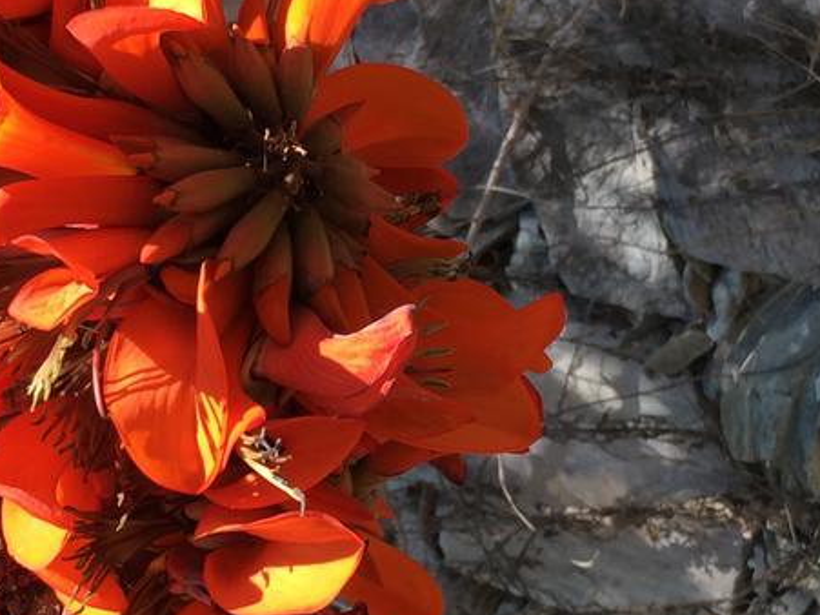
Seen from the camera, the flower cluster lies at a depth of 19in.
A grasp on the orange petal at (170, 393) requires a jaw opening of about 1in.
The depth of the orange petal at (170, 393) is 19in.
